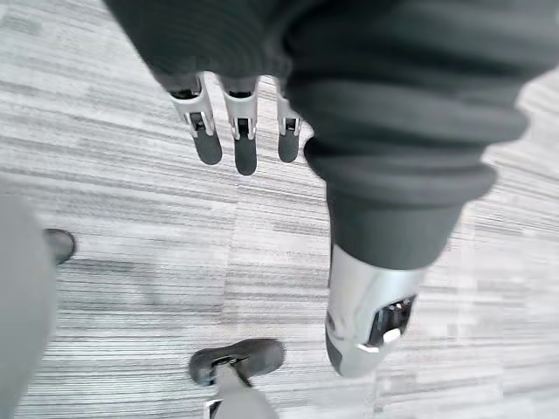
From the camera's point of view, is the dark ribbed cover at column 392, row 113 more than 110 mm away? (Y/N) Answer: N
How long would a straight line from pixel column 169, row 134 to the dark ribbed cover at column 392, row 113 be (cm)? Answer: Roughly 55.9 cm.
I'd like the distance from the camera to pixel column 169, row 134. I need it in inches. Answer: Looks like 20.8 in.
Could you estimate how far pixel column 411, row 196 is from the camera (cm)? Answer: Around 6.2 cm.
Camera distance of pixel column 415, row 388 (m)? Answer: It's 0.660 m away.
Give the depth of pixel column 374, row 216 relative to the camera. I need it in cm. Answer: I'd estimate 6.6 cm.
